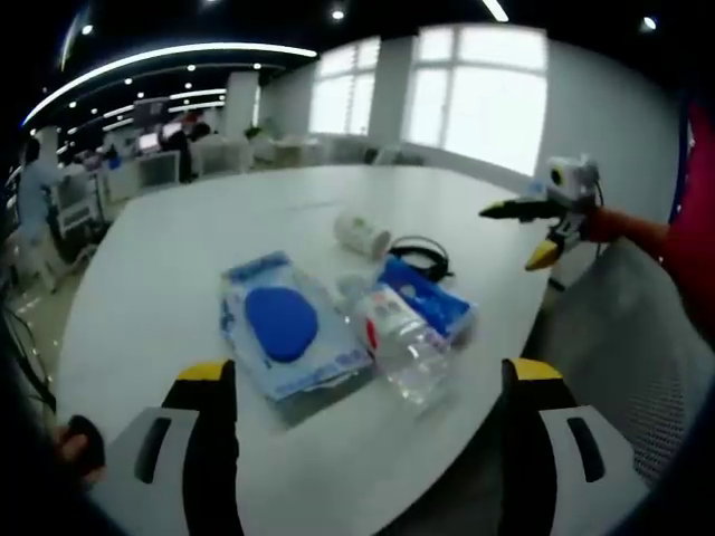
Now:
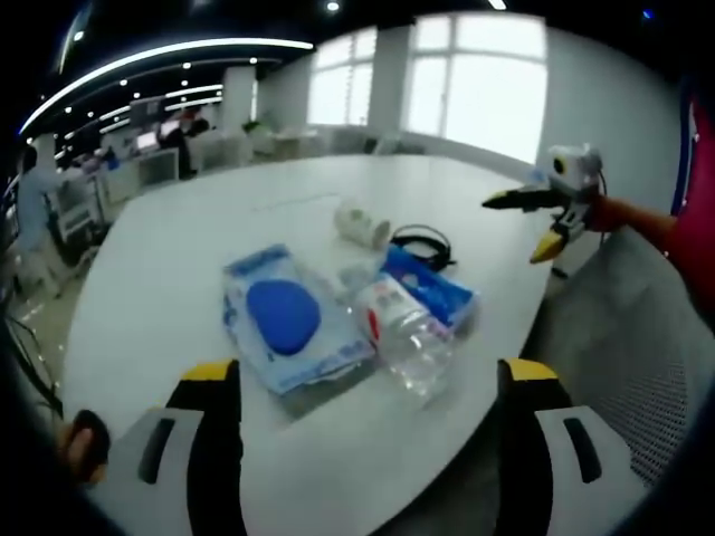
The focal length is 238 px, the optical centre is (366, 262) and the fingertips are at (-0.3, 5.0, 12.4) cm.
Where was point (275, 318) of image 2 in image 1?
[273, 325]
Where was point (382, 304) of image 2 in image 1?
[380, 313]
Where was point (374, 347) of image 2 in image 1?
[372, 357]
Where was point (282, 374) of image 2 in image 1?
[279, 381]
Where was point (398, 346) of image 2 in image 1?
[395, 356]
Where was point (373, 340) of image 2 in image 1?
[371, 349]
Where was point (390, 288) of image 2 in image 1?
[388, 298]
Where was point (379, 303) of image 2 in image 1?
[377, 313]
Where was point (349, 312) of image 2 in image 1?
[347, 321]
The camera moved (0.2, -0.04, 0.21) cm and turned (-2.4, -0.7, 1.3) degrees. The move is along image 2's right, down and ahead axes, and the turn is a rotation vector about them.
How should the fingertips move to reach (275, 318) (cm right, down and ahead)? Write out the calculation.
In image 1: (273, 325)
Lens distortion: small
Without the rotation = (273, 325) rotated by (2.4, 0.7, -1.3) degrees = (279, 316)
Disparity in x = 279 - 275 = 4 px, too small to triangulate
Depth by eye: about 23.1 cm
Right of the camera: about -9.6 cm
Down from the camera: about 6.0 cm
Offset = (right, down, depth) - fingertips = (-9.6, 6.0, 23.1) - (-0.3, 5.0, 12.4) = (-9.3, 1.0, 10.7) cm
Between the fingers? no
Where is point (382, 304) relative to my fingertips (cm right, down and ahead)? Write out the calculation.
In image 1: (380, 313)
Lens distortion: small
Without the rotation = (380, 313) rotated by (2.4, 0.7, -1.3) degrees = (384, 302)
Disparity in x = 384 - 382 = 2 px, too small to triangulate
Depth by eye: about 21.1 cm
Right of the camera = (x - centre x) * depth / focal length = (382 - 366) * 21.1 / 238 = 1.4 cm
Down from the camera = (y - centre y) * depth / focal length = (304 - 262) * 21.1 / 238 = 3.7 cm
Offset = (right, down, depth) - fingertips = (1.4, 3.7, 21.1) - (-0.3, 5.0, 12.4) = (1.7, -1.3, 8.7) cm
Between the fingers? no
